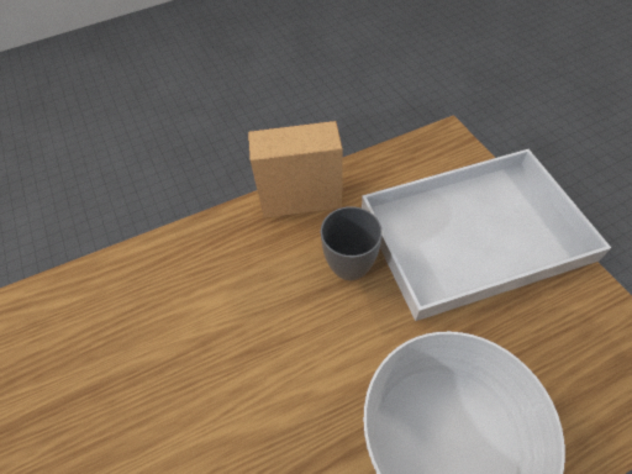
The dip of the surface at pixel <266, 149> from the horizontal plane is 0°.
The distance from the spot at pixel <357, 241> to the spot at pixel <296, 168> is 9 centimeters.
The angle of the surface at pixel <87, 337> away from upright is 90°.
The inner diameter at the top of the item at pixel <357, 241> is 5 centimeters.
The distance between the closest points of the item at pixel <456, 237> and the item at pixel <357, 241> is 1 centimeter.
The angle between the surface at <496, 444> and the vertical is 90°.
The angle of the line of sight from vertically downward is 34°.
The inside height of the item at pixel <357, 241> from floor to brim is 5 centimeters.
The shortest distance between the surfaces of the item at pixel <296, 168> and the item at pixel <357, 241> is 4 centimeters.
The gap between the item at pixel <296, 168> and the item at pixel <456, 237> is 2 centimeters.
